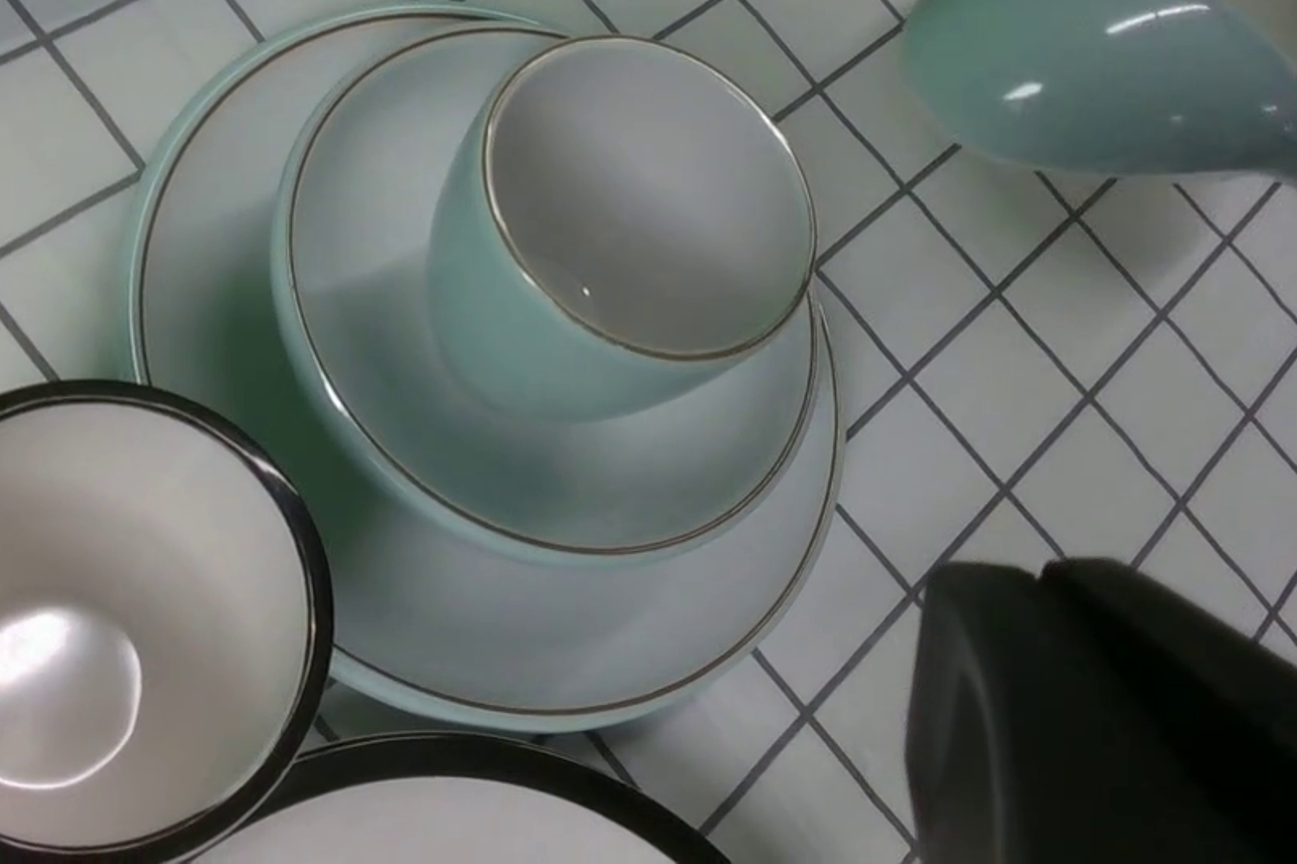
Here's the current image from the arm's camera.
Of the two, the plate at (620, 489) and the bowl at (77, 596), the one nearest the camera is the bowl.
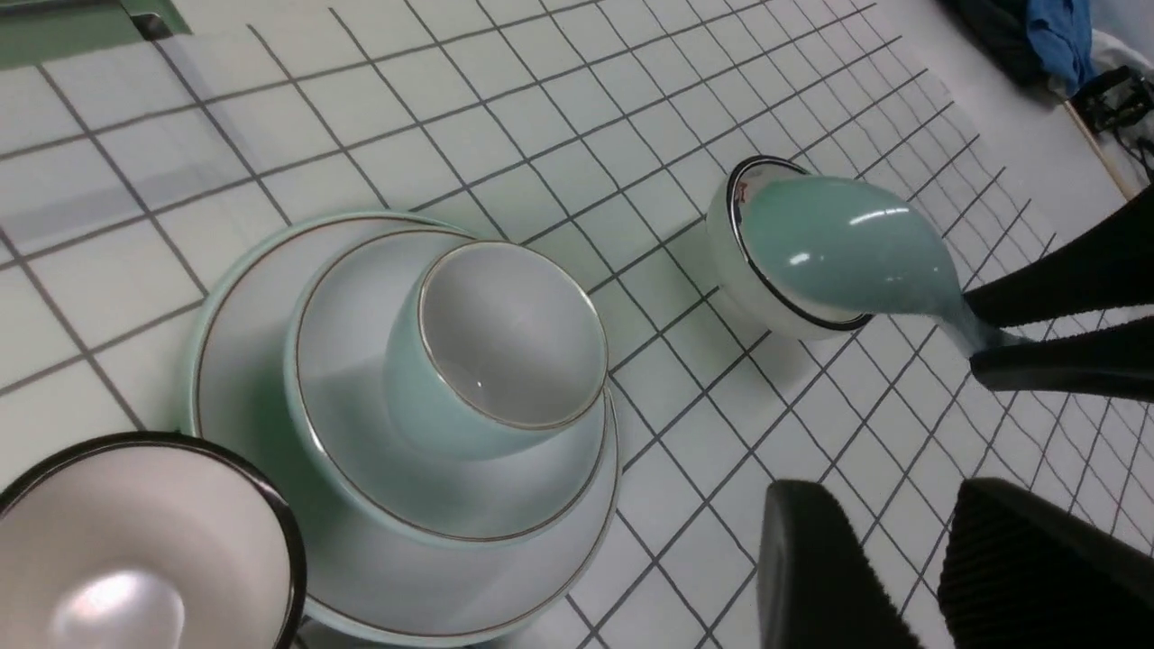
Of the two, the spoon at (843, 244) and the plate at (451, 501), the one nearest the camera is the spoon.
